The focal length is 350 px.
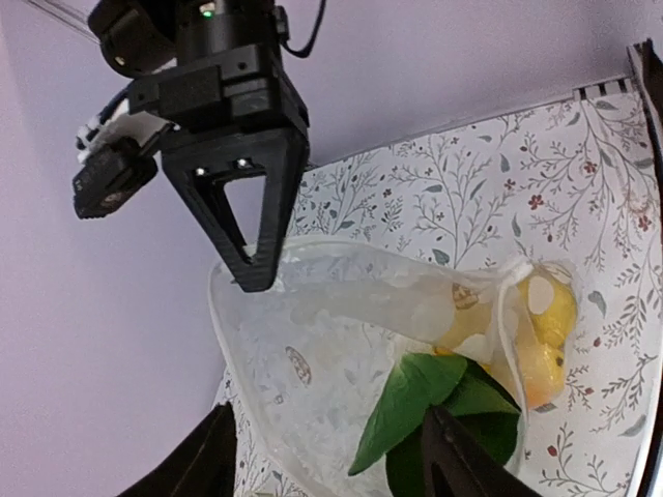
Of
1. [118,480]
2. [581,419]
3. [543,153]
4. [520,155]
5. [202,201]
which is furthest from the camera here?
[118,480]

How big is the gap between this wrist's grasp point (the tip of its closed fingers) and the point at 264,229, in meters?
0.097

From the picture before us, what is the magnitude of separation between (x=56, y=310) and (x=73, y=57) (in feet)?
1.650

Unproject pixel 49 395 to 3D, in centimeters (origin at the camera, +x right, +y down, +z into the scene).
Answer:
(-52.0, 28.1, 47.4)

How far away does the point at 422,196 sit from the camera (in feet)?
1.615

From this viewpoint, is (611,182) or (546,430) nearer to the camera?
(546,430)

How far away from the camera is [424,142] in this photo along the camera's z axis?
0.538m

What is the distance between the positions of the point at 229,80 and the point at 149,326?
2.064 ft

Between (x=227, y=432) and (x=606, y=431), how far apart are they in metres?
0.304

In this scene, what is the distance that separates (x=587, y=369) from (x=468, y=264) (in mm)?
183

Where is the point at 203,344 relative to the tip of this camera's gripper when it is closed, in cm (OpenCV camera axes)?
(-26.0, 15.7, 59.2)

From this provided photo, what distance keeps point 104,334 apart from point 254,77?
0.635m

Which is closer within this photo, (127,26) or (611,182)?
(127,26)

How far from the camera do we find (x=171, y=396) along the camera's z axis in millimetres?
630

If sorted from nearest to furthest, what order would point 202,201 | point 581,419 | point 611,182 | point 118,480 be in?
1. point 202,201
2. point 581,419
3. point 611,182
4. point 118,480

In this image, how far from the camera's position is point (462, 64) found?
0.455 metres

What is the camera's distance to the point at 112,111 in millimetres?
149

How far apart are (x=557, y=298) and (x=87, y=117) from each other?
0.779 meters

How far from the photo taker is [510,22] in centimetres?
35.7

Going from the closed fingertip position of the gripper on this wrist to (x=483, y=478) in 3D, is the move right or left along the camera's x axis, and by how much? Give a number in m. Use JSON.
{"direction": "right", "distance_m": 0.030}

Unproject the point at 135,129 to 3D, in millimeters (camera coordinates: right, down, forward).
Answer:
(-104, -61, 164)

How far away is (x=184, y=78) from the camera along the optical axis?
0.393 feet

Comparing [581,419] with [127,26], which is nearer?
[127,26]

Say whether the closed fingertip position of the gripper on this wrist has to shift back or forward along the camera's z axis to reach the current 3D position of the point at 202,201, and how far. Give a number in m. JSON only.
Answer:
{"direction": "forward", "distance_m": 0.065}

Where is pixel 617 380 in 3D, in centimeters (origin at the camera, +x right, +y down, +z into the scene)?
(24.4, 11.5, 21.4)

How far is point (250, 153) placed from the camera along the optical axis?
5.82 inches

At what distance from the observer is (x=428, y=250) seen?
1.447 ft
